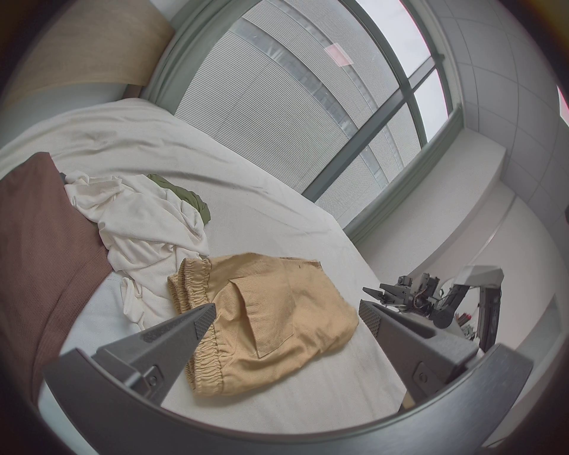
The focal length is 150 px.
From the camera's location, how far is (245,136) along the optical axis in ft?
3.352

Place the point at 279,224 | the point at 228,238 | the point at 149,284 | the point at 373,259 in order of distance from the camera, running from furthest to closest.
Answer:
the point at 373,259
the point at 279,224
the point at 228,238
the point at 149,284

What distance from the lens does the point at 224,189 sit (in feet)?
1.566

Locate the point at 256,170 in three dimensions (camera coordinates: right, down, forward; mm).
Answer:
(-180, -365, 936)

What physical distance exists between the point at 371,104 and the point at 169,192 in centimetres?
172.6

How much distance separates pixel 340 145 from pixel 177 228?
1.541 m

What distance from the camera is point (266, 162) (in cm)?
121.0

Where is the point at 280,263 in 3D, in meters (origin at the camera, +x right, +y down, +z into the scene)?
(-0.010, 0.085, 0.362)

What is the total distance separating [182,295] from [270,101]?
125.6cm

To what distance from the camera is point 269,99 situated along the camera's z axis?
90.5 cm

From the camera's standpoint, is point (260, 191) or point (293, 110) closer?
point (260, 191)

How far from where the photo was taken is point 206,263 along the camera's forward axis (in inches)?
6.40

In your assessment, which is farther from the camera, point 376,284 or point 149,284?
point 376,284

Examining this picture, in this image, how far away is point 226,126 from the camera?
931 mm

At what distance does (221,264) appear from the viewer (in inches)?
7.22

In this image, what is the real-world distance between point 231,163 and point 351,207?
1.468 metres

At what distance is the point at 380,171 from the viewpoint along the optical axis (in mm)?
1506

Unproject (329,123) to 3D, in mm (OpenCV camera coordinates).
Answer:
(391, -903, 1150)

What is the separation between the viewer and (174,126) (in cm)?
57.3

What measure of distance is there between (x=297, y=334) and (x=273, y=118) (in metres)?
1.276

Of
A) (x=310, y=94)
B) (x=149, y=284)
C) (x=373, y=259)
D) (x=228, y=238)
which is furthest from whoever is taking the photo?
(x=373, y=259)

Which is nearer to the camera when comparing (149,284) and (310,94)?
(149,284)

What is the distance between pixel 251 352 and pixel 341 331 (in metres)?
0.238
